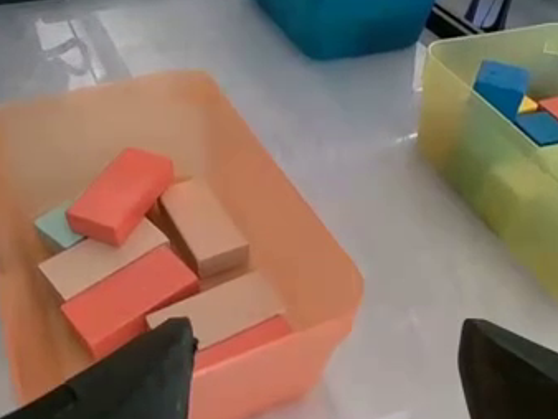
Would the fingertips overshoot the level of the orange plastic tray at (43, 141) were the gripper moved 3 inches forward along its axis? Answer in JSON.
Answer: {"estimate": false}
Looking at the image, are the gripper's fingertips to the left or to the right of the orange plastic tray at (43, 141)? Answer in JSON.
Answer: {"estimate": "right"}
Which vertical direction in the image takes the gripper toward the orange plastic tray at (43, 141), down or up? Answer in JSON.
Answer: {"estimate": "up"}
